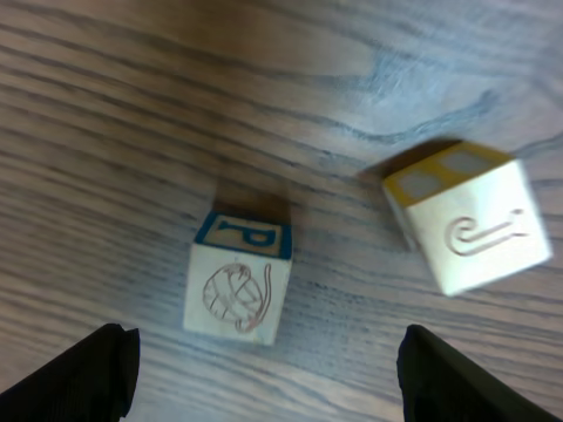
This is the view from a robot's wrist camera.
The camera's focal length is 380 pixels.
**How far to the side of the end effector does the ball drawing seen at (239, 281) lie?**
left 0.4 centimeters

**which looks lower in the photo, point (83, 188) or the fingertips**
the fingertips

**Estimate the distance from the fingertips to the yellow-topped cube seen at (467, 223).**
6.4 centimeters

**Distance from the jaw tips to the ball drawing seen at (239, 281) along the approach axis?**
2.0 centimeters

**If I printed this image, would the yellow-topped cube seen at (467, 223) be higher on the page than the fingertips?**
yes

